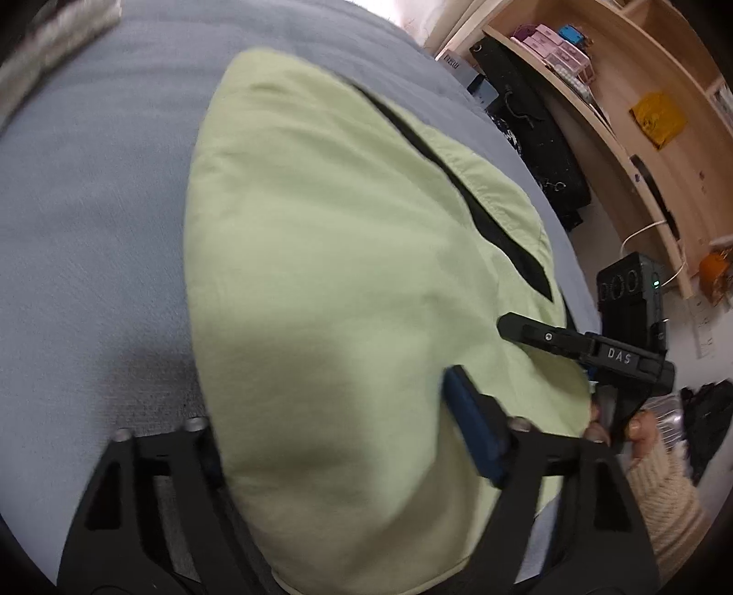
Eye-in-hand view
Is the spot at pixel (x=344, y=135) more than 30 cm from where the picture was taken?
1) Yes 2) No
2
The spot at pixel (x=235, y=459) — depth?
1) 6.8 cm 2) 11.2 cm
1
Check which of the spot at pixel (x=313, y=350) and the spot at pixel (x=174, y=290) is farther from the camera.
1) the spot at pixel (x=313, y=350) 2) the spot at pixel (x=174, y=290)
2
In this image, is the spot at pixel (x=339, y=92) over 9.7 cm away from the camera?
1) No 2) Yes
2
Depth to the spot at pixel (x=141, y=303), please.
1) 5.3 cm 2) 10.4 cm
2
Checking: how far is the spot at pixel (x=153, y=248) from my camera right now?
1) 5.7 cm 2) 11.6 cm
2
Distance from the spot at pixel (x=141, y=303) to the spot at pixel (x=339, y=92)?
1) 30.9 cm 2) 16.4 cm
2
